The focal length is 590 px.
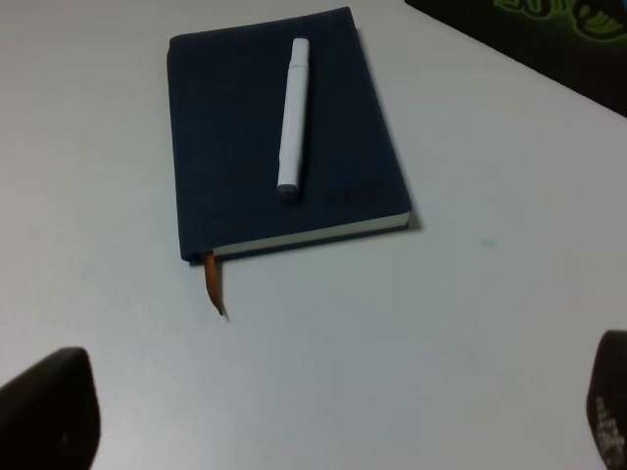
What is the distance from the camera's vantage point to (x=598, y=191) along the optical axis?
417mm

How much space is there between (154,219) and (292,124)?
4.66 inches

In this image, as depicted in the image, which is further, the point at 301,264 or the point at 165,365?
the point at 301,264

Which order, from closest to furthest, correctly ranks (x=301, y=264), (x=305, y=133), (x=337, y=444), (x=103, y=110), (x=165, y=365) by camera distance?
(x=337, y=444) → (x=165, y=365) → (x=301, y=264) → (x=305, y=133) → (x=103, y=110)

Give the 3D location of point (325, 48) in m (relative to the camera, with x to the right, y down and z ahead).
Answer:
(0.010, -0.148, 0.483)

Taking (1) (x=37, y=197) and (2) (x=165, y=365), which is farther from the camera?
(1) (x=37, y=197)

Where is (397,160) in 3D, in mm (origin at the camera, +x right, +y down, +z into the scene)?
(59, -50, 419)

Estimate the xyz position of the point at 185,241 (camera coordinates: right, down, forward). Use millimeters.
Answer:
(-84, 6, 395)

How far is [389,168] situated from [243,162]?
0.340ft

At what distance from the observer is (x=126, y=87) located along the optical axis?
0.49 meters

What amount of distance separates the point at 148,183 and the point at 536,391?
29.5 cm

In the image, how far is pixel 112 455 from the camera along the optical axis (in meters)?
0.34

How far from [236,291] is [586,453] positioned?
0.733 feet

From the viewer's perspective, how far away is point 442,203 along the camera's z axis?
418mm

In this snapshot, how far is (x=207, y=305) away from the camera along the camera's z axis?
384 mm

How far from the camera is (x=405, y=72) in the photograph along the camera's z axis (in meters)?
0.49

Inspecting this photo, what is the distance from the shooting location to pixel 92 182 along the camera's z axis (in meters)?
0.44

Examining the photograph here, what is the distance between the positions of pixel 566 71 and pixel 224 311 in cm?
32.6

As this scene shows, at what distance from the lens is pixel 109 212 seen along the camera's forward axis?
1.397 ft

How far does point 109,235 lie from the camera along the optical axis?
41.6cm

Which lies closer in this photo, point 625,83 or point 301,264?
point 301,264

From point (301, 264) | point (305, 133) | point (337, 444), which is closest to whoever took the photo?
point (337, 444)

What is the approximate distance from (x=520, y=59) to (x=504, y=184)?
0.13 meters
